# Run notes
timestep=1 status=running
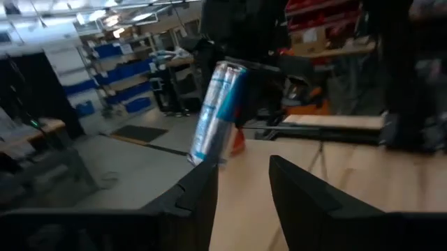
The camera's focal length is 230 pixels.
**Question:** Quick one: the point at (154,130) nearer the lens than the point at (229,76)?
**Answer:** nope

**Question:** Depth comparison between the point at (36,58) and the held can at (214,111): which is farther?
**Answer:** the point at (36,58)

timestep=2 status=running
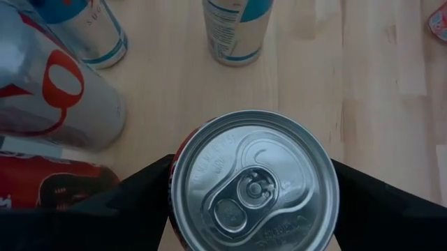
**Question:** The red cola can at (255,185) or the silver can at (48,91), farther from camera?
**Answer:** the silver can

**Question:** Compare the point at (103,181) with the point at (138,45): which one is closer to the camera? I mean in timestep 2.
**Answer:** the point at (103,181)

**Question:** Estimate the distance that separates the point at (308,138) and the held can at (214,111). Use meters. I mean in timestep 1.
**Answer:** roughly 0.54 metres

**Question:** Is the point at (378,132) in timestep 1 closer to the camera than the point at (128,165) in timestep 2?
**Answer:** nope

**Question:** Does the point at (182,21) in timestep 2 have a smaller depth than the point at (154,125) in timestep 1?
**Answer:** yep

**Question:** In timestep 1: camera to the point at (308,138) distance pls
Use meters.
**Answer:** roughly 0.73 metres

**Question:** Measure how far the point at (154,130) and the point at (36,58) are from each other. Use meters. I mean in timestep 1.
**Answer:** roughly 2.08 metres

